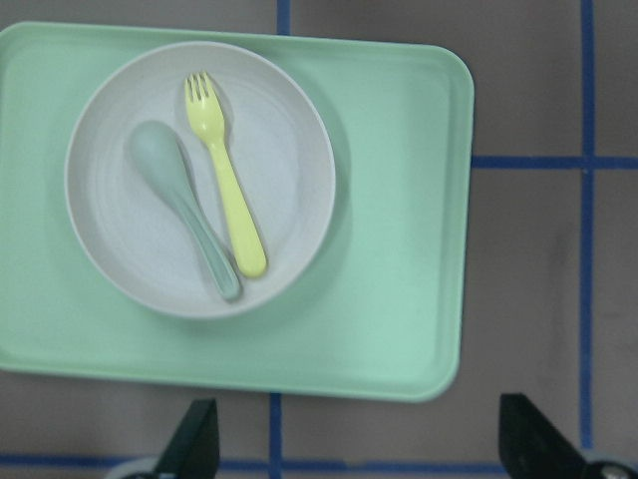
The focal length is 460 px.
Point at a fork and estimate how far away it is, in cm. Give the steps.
Location: (204, 114)
Opposite edges: (191, 74), (258, 275)
Apparent size = sqrt((258 - 191)^2 + (275 - 74)^2) = 212 px
Actual size: about 16.4 cm
Depth = focal length * actual size / apparent size = 460 * 16.4 / 212 = 35.6 cm
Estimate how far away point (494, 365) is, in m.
0.360
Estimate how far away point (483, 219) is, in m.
0.364
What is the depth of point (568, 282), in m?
0.361
